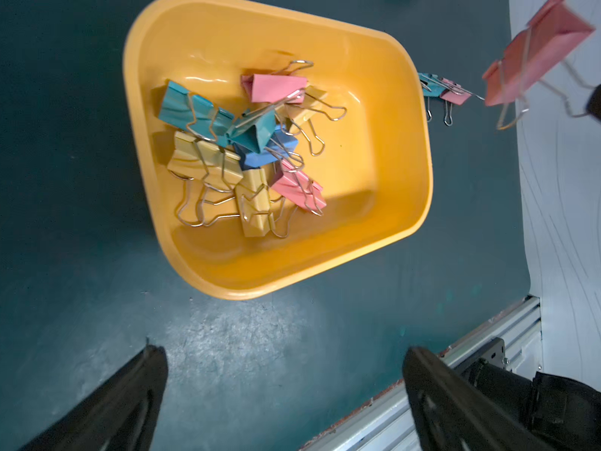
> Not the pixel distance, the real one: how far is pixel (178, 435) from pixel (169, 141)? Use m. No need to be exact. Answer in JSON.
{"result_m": 0.20}
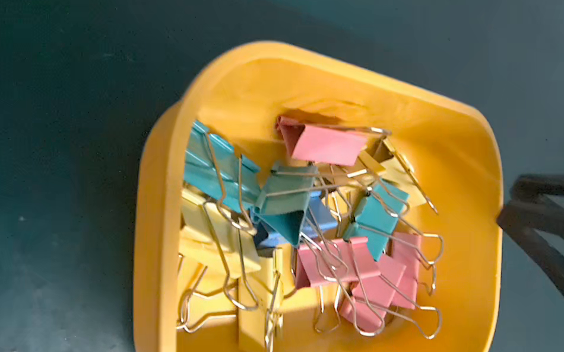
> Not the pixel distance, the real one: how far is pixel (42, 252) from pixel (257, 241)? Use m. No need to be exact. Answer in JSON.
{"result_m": 0.09}
